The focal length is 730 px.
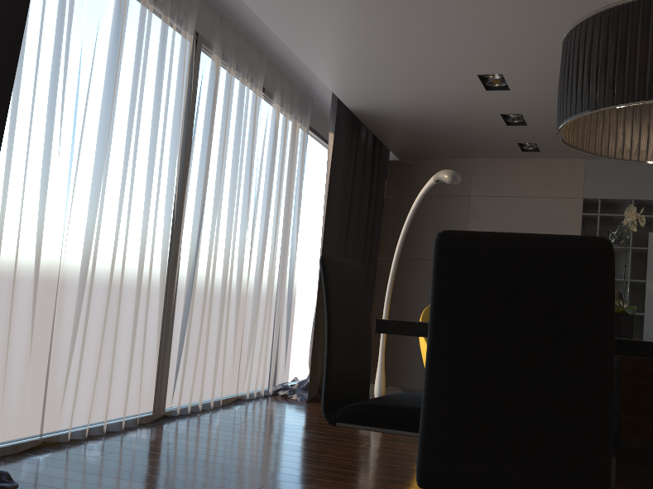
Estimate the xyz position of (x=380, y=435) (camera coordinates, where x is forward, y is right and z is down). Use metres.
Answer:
(4.61, 0.34, 1.22)

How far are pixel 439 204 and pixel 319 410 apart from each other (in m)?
3.07

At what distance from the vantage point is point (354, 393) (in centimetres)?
259

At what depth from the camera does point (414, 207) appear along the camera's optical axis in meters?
5.43

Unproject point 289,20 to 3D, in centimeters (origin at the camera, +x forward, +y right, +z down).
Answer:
(448, -22, -136)

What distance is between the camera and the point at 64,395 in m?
3.66

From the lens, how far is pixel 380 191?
780cm

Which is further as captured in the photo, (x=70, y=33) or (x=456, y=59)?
(x=456, y=59)

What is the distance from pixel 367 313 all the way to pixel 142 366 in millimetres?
2049

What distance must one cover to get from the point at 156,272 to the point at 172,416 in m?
1.02

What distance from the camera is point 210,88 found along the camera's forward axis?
4.92 metres

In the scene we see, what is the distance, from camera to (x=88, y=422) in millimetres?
3857

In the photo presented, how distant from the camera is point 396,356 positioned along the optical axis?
7835mm

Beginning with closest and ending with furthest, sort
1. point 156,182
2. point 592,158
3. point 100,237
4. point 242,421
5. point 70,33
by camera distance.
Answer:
point 70,33 → point 100,237 → point 156,182 → point 242,421 → point 592,158

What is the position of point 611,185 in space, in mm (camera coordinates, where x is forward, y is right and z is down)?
(7043, 2830, -588)

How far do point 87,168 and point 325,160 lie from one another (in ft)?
13.1

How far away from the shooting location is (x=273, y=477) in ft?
10.9

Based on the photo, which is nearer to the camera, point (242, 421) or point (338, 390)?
point (338, 390)

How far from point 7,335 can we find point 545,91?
3893 mm

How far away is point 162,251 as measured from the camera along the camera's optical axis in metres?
4.46

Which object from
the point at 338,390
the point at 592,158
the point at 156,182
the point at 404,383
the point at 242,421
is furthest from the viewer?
the point at 404,383

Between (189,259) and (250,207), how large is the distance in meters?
1.03

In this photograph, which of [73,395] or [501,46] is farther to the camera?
[501,46]
